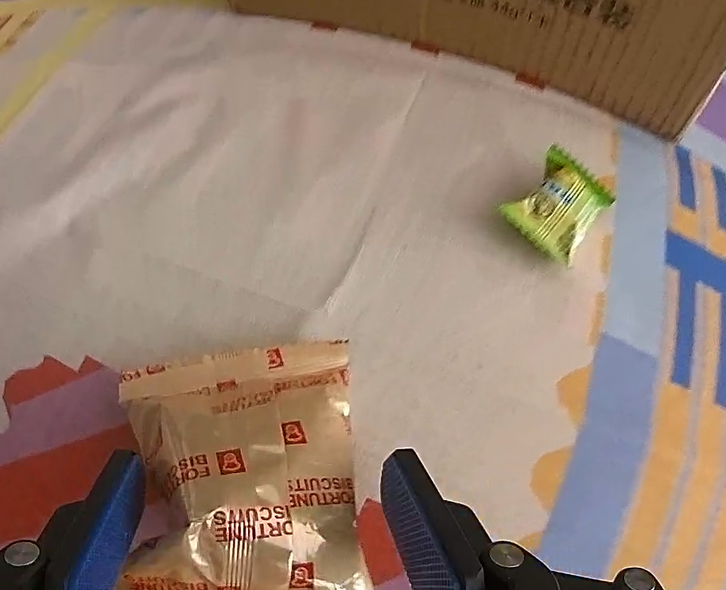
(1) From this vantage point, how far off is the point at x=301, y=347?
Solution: The camera sees the point at x=301, y=347 at a depth of 13.8 centimetres.
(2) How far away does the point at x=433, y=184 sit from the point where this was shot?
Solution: The point at x=433, y=184 has a depth from the camera of 17.6 centimetres.
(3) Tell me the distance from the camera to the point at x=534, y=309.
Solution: As far as I can tell, the point at x=534, y=309 is 15.6 centimetres from the camera.
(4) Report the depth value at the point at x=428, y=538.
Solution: The distance from the camera to the point at x=428, y=538 is 8.6 centimetres.
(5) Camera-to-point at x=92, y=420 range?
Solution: The depth of the point at x=92, y=420 is 13.7 centimetres.
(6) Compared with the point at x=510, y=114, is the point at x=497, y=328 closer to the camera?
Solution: yep
